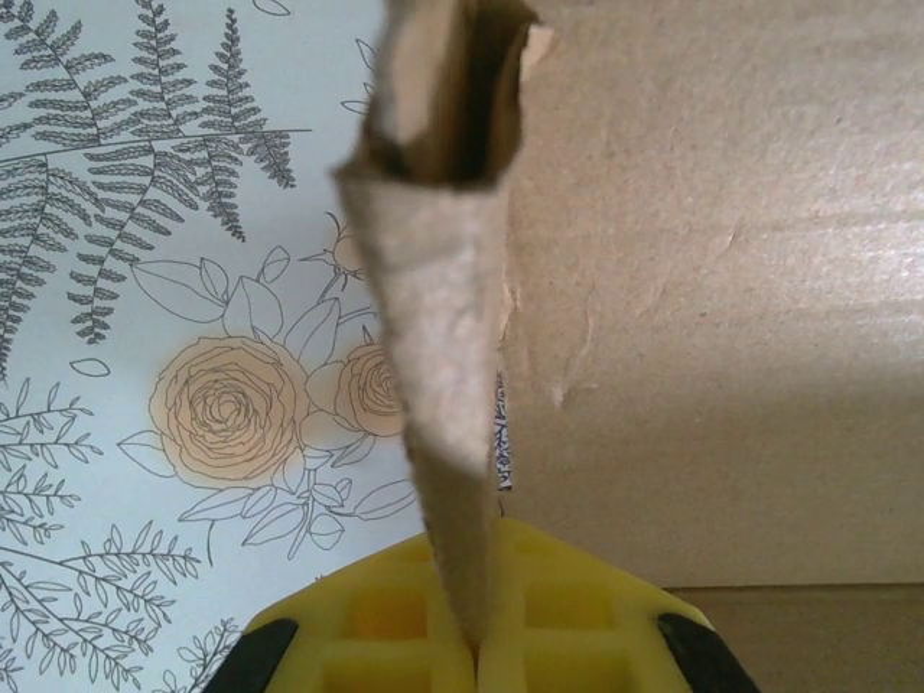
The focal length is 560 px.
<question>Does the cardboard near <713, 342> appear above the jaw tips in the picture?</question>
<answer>yes</answer>
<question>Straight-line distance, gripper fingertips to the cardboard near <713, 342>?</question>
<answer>roughly 9.0cm</answer>
